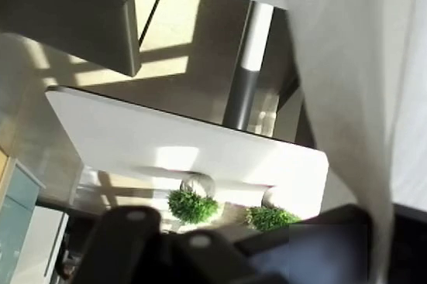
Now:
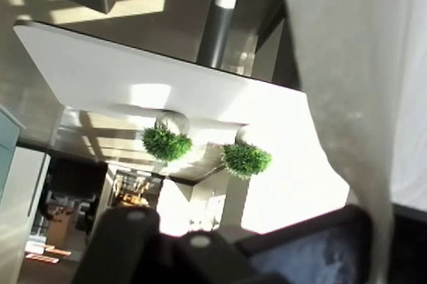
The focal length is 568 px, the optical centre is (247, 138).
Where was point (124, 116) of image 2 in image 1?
[147, 177]
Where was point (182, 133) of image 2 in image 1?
[208, 195]
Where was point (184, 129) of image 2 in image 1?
[210, 191]
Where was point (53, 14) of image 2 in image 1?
[78, 76]
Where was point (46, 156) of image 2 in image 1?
[64, 215]
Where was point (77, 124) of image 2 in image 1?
[96, 183]
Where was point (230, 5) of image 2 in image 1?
[256, 67]
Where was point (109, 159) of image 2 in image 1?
hidden
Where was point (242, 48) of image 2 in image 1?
[261, 107]
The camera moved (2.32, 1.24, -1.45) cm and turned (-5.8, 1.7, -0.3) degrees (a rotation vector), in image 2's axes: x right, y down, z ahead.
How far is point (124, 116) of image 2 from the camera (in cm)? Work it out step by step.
Match in image 1: (147, 177)
Lens distortion: small
With the camera's turn undone = (147, 177) rotated by (5.8, -1.7, 0.3) degrees = (130, 119)
Disparity in x = 130 - 124 = 6 px, too small to triangulate
Depth ≈ 166.5 cm
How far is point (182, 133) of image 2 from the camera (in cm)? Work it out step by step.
Match in image 1: (208, 195)
Lens distortion: small
With the camera's turn undone = (208, 195) rotated by (5.8, -1.7, 0.3) degrees = (191, 137)
Disparity in x = 191 - 182 = 9 px, too small to triangulate
Depth ≈ 157.0 cm
